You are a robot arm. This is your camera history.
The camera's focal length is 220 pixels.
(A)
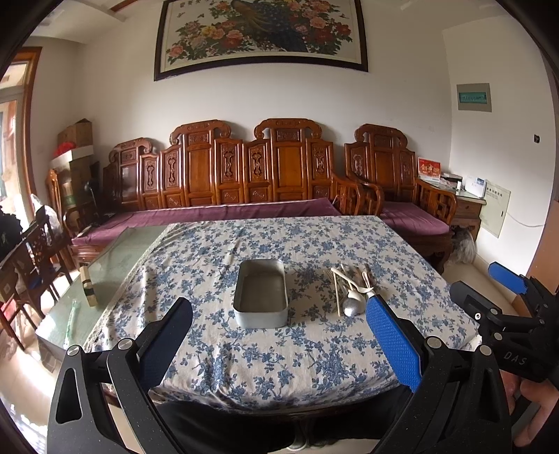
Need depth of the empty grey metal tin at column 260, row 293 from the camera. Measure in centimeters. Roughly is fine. 56 cm
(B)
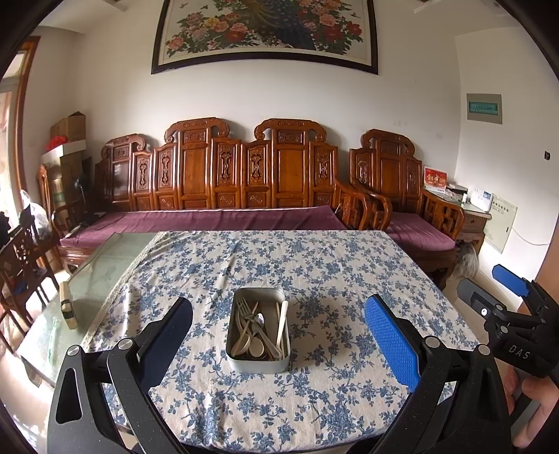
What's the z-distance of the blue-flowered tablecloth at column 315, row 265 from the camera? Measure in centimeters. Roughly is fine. 70 cm
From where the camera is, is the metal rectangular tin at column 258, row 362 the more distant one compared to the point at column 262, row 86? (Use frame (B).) no
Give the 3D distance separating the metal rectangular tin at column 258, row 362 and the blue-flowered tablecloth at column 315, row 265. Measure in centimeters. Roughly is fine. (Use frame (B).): 42 cm
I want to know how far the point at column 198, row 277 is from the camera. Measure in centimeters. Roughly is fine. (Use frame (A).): 62 cm
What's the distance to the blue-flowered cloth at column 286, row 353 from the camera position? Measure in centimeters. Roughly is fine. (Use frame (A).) 39 cm
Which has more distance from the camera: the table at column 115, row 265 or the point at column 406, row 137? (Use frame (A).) the point at column 406, row 137
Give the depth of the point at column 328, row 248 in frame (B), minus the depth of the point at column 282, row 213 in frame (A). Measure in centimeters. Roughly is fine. -57 cm
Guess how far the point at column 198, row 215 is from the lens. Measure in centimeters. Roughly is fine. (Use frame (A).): 140 cm
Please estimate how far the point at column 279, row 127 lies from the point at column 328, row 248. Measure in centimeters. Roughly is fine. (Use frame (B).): 103 cm
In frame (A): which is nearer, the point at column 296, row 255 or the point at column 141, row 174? the point at column 296, row 255
